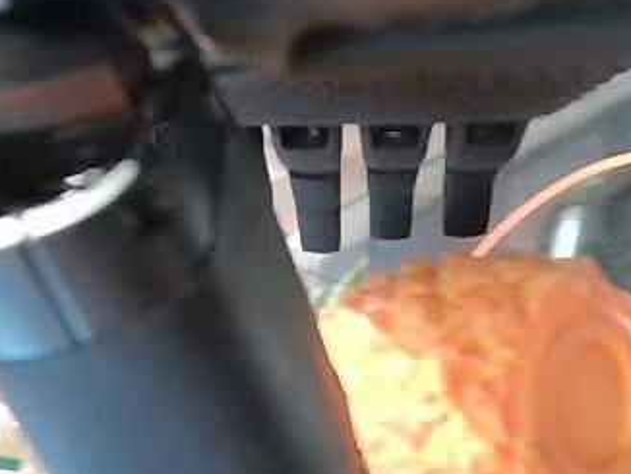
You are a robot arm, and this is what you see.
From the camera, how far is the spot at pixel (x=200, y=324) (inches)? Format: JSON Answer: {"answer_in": 2.5}
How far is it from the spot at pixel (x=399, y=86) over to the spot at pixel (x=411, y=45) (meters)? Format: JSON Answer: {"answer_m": 0.012}
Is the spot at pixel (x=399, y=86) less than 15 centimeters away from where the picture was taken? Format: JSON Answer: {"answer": true}
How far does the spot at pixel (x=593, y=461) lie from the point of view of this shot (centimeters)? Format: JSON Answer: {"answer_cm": 15.8}
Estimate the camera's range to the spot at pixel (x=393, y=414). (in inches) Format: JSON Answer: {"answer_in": 6.4}
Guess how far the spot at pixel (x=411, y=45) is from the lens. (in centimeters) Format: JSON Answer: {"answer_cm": 6.0}
